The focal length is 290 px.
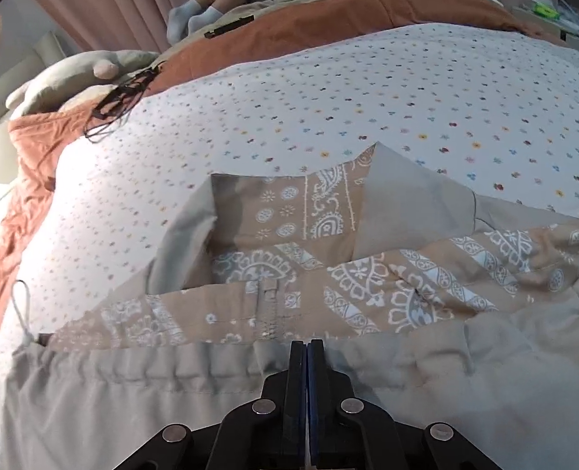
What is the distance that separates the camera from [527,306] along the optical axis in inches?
3.85

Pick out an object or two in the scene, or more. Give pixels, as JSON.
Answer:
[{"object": "white drawstring", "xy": [23, 309]}, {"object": "rust-orange quilt", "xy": [333, 17]}]

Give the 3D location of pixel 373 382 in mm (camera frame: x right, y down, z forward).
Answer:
(33, 57, 98)

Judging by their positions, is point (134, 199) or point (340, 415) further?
point (134, 199)

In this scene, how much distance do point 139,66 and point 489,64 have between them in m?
1.129

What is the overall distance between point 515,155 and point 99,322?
1.106 ft

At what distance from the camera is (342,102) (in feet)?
0.909

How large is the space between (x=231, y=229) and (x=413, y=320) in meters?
0.126

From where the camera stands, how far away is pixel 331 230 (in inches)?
6.58

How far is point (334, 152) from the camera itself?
8.84 inches

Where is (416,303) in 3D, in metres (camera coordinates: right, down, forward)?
(0.055, 0.029, 0.113)

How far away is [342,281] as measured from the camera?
132mm

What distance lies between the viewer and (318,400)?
0.074m

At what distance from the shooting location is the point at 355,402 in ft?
0.231

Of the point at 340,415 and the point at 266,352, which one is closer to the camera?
the point at 340,415

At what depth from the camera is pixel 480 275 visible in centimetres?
11.0

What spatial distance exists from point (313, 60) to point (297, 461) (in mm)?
479

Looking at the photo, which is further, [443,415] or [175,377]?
[175,377]
